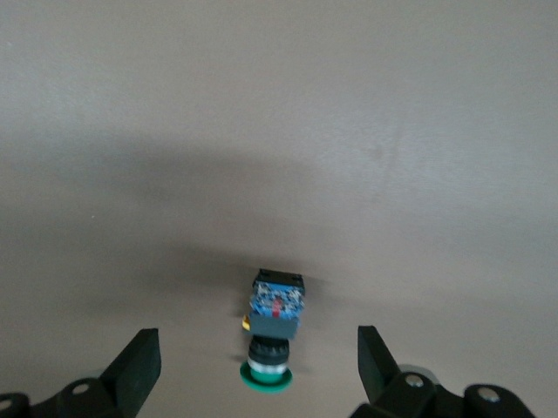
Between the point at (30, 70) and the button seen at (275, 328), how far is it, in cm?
Looks like 24.6 centimeters.
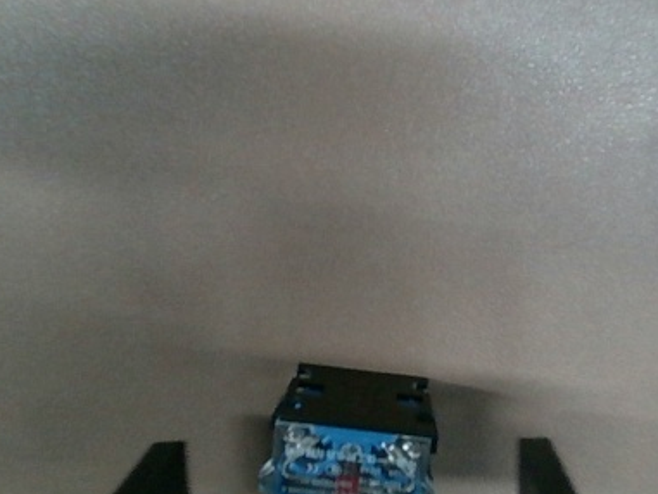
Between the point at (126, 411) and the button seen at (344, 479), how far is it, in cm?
Looks like 6.4 centimeters.
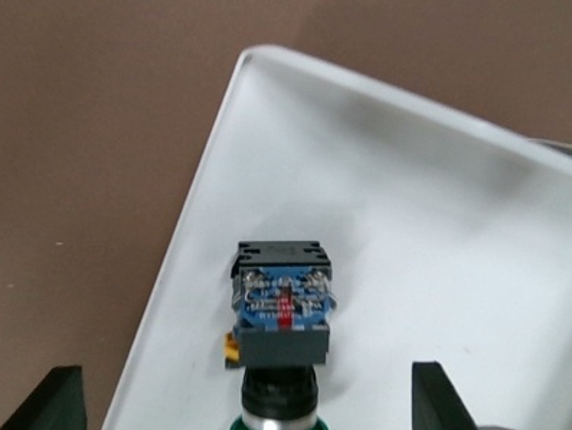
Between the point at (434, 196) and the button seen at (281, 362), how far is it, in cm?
Looks like 11.6 centimeters.
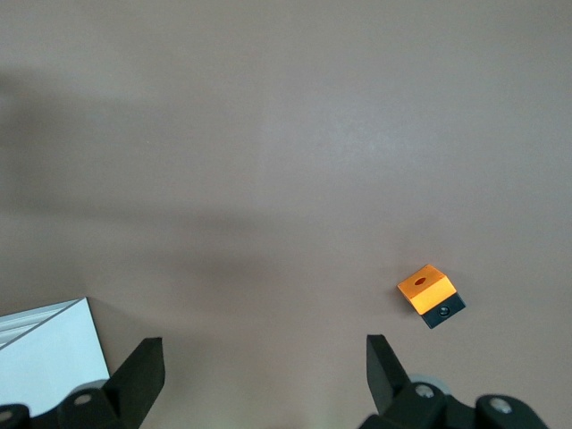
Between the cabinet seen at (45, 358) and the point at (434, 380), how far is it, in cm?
Looks like 68.0 centimeters.
